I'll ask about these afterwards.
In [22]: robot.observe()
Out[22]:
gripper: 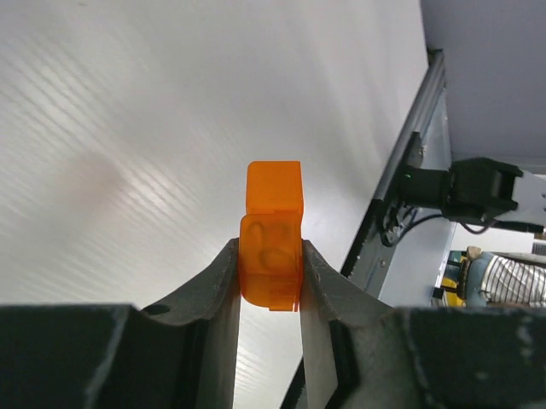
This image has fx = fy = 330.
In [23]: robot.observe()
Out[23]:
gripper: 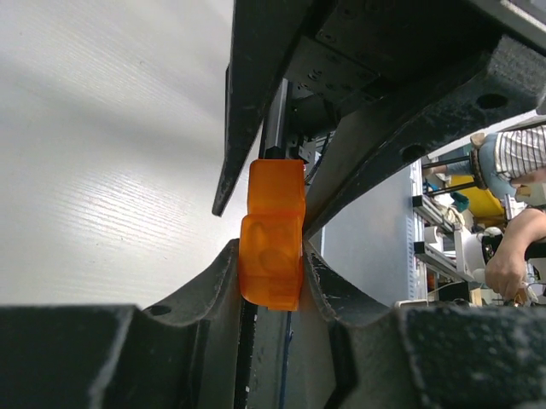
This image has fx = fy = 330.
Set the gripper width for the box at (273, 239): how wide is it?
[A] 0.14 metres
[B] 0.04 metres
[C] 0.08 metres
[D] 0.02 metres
D
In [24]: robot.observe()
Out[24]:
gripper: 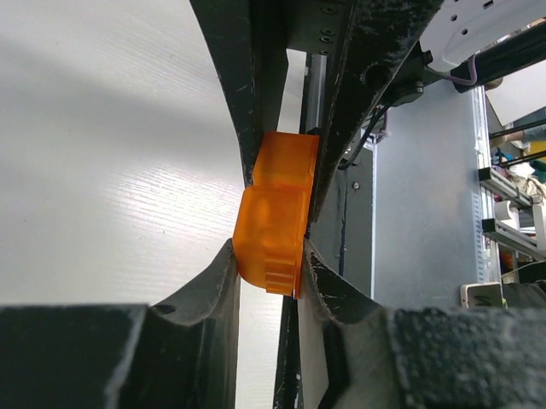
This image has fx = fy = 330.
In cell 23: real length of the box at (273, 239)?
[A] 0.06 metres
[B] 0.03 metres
A
